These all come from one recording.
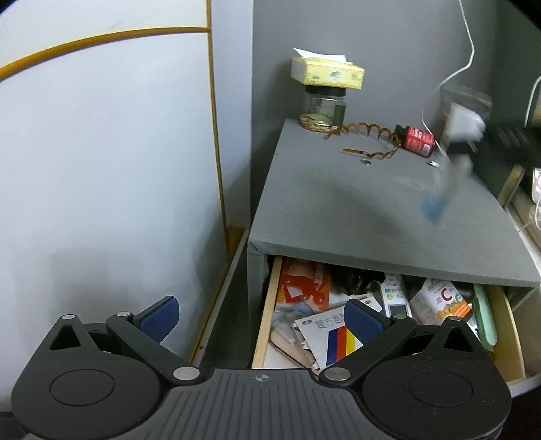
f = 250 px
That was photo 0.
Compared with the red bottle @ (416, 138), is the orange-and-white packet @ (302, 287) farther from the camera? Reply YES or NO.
NO
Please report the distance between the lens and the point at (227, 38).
17.1 inches
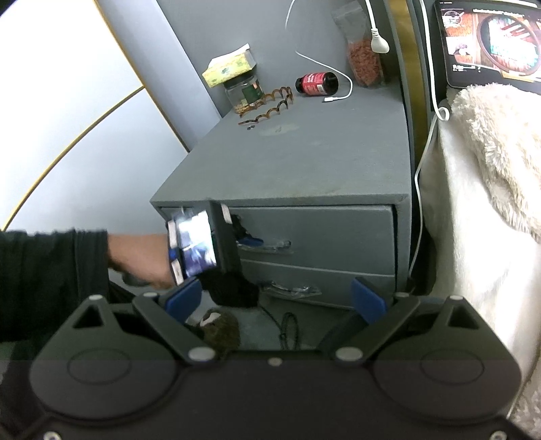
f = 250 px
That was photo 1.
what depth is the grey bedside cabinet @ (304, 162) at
13.7 inches
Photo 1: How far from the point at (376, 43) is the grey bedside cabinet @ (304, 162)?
8.9 inches
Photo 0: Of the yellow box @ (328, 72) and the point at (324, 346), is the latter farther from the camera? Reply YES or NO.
NO
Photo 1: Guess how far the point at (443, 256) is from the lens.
11.1 inches
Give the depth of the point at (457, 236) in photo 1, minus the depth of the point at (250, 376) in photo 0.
6.3 inches
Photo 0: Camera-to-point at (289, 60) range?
18.6 inches
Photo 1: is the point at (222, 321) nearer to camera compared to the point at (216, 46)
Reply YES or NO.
NO
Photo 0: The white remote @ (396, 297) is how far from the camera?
13.0 inches
